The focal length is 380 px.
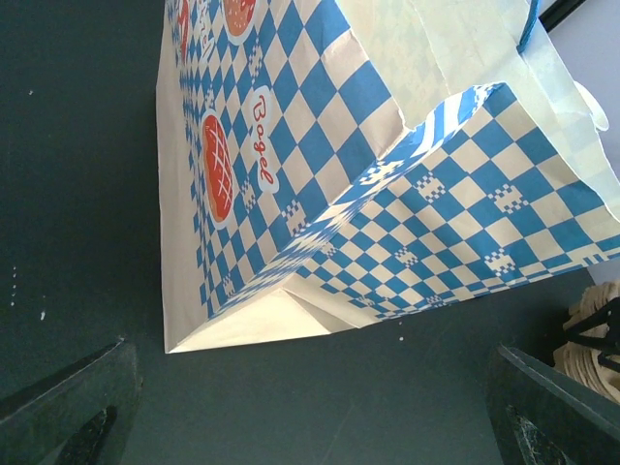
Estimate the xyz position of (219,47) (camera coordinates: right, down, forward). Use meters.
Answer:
(-0.041, -0.085, 0.170)

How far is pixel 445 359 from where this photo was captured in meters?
0.430

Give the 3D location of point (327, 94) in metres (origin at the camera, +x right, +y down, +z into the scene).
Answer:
(0.005, -0.039, 0.105)

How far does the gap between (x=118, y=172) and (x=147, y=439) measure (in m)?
0.223

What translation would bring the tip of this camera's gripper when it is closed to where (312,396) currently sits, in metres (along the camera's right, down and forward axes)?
(0.001, 0.112, 0.242)

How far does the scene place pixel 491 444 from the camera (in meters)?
0.409

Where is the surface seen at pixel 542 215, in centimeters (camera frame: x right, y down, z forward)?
(9.1, -0.8, 14.8)

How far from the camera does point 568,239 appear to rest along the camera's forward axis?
0.471 feet

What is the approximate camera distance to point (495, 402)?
9.0cm

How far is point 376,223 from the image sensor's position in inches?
8.18

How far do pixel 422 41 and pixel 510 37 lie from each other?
0.056 meters

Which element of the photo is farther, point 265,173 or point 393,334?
point 393,334

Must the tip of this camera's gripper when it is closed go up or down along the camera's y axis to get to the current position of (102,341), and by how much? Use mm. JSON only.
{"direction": "down", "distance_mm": 46}

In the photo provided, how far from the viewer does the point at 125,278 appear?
0.306 m

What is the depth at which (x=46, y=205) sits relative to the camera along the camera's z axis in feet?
0.986

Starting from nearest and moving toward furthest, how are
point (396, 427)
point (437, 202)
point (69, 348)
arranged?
point (437, 202) → point (69, 348) → point (396, 427)

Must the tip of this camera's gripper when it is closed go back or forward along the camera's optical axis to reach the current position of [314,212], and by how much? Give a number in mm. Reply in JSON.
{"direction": "forward", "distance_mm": 25}

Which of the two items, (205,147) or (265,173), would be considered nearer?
(265,173)

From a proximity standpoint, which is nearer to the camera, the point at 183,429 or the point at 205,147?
the point at 205,147

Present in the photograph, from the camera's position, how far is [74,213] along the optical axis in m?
0.308

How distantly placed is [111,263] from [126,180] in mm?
81

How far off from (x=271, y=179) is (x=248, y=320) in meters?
0.195

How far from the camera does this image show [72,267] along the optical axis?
11.45 inches

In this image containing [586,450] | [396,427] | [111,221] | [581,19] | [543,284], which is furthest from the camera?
[581,19]

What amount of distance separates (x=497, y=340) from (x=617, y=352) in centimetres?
12.2

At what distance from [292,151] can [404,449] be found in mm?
343

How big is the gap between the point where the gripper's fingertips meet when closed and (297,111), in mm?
75
